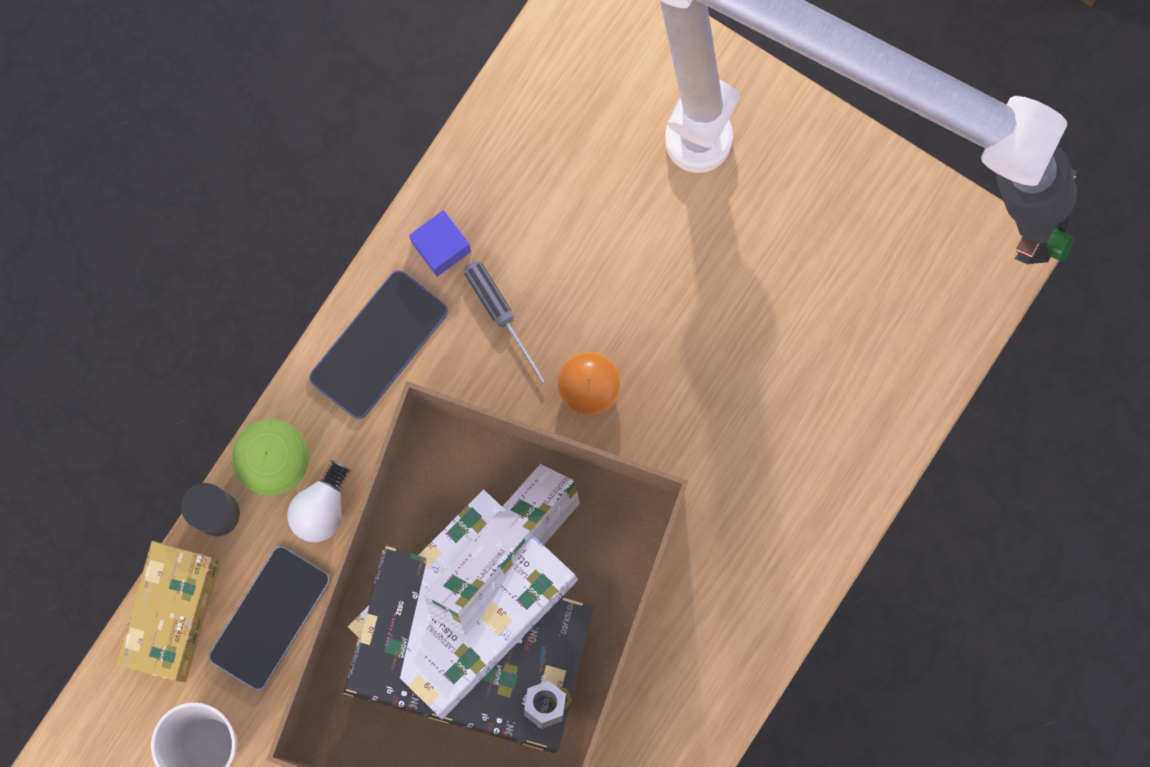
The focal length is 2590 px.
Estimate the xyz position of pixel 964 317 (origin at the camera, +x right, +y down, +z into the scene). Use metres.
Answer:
(0.409, -0.069, 2.718)

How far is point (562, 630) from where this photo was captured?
2.63 m

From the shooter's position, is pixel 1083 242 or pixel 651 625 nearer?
pixel 651 625

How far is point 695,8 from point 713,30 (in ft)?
1.70

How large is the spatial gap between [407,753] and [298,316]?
870 mm

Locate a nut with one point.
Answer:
[544, 692]

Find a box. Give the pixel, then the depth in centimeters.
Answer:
(500, 548), 258.9 centimeters

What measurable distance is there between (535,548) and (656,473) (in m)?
0.14

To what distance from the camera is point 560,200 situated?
2.74 meters

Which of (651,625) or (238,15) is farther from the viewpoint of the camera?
(238,15)

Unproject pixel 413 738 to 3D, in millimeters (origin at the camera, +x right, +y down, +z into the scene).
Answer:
(-166, 366, 2660)

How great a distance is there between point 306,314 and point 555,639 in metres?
0.89

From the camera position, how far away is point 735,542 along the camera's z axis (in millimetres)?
2688

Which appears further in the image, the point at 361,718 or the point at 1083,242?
the point at 1083,242

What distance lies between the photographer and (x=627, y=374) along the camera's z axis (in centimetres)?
271.2

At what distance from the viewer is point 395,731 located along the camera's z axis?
2661mm

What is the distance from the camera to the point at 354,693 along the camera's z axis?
2571mm

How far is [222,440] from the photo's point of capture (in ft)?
10.98

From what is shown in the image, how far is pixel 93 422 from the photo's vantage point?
3.35m
